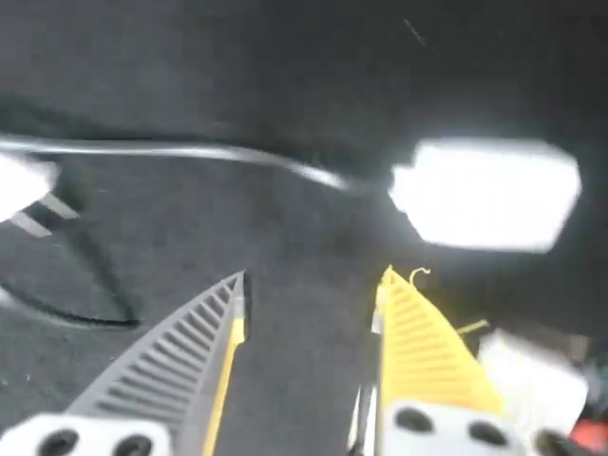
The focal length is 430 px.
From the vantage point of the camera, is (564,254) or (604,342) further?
(604,342)

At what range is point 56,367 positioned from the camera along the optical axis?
0.184m

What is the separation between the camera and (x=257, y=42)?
0.132m

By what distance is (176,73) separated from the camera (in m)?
0.134

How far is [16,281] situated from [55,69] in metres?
0.082

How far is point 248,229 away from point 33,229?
76 millimetres

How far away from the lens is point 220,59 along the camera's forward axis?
134 millimetres

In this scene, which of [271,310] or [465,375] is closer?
[465,375]

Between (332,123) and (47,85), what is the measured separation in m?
0.090

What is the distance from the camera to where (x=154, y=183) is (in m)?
0.150

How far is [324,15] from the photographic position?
13.1 cm

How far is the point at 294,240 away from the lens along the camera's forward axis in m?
0.165

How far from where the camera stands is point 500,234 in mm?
171

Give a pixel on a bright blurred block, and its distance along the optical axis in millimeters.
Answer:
[485,194], 162 millimeters

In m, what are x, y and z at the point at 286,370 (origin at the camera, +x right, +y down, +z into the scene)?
(-0.003, 0.069, 0.198)

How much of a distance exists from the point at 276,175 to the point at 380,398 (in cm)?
8.9

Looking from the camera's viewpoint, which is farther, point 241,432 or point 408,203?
point 241,432

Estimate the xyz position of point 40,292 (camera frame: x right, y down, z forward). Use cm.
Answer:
(-9.7, 2.7, 16.6)
